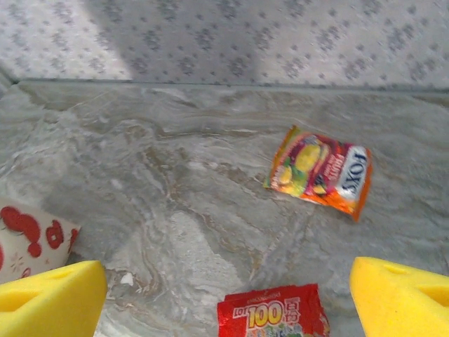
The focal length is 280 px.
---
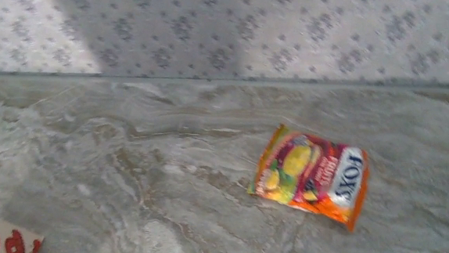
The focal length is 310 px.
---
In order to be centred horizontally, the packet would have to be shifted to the left.
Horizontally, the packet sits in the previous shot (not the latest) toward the right.
